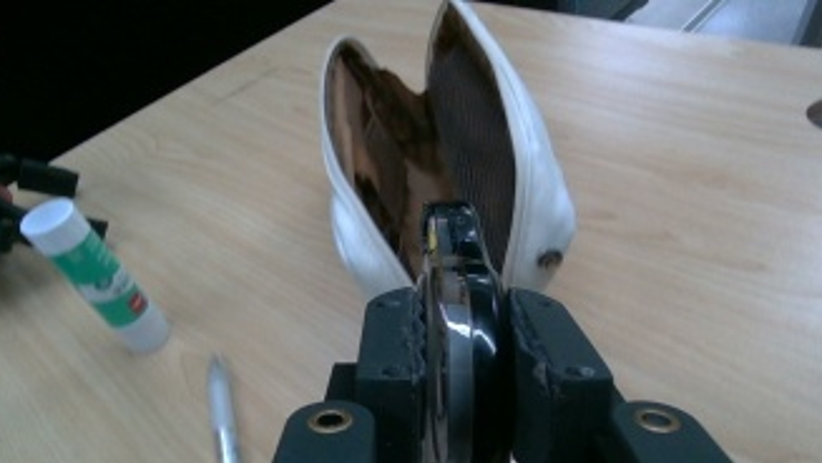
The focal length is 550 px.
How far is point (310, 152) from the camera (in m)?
0.440
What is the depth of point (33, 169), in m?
0.430
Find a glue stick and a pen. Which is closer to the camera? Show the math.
Glue stick: at (56, 230), depth ≈ 25.4 cm
Pen: at (219, 391), depth ≈ 28.0 cm
Compare the depths: 25.4 < 28.0
Closer to the camera: glue stick
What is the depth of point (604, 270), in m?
0.302
